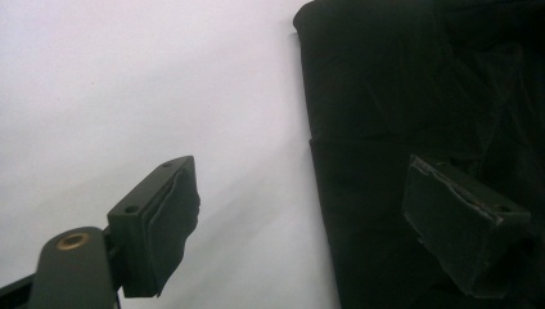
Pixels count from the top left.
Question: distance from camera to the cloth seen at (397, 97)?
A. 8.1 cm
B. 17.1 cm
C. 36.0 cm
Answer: B

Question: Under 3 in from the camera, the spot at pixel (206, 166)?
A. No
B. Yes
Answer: A

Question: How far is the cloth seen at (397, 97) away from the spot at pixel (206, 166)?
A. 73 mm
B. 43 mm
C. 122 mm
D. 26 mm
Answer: C

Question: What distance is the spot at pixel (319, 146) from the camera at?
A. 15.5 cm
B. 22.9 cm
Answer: A

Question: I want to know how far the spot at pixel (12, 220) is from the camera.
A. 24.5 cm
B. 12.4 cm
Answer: B

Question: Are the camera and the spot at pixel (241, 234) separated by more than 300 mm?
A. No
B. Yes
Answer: A

